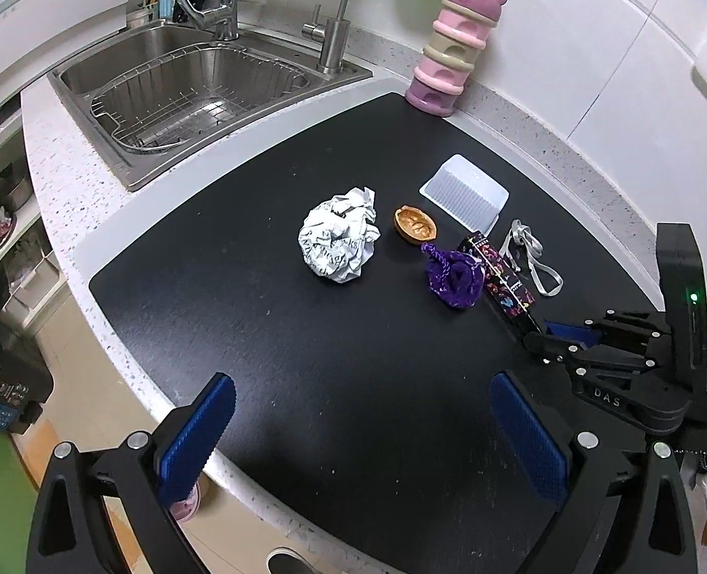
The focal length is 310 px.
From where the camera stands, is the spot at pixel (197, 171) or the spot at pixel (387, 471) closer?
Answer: The spot at pixel (387, 471).
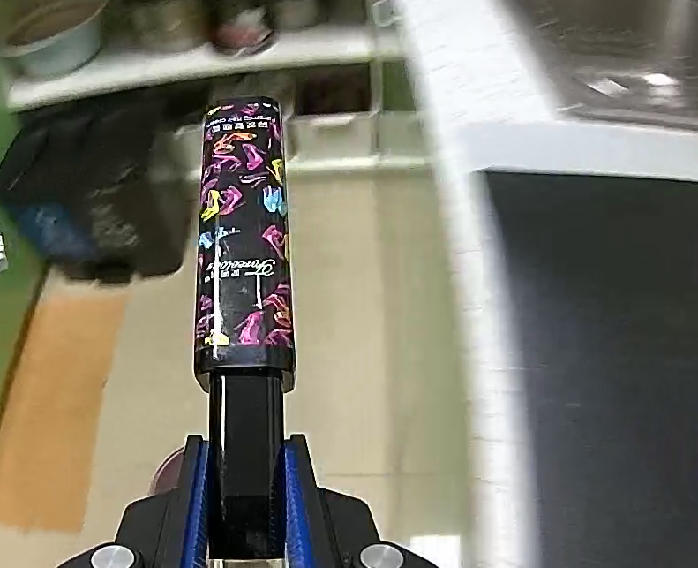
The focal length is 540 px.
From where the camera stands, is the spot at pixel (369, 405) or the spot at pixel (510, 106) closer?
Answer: The spot at pixel (510, 106).
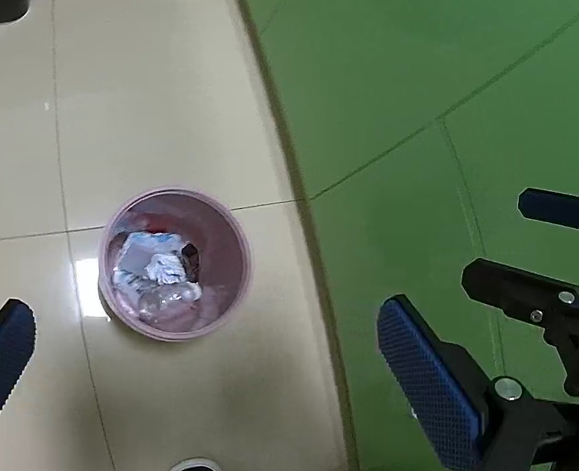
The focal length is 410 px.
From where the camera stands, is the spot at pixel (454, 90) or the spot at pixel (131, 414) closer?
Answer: The spot at pixel (454, 90).
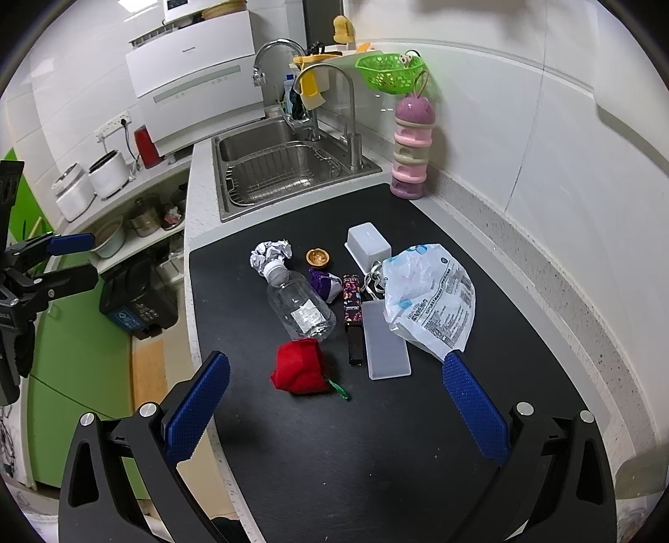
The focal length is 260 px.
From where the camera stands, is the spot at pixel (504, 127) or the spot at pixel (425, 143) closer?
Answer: The spot at pixel (504, 127).
